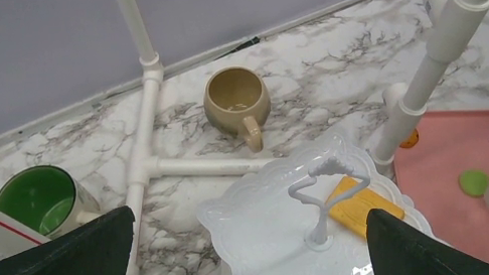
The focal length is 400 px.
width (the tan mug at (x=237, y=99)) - 10 centimeters.
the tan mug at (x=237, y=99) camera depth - 63 centimeters.
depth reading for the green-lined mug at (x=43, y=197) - 53 centimeters.
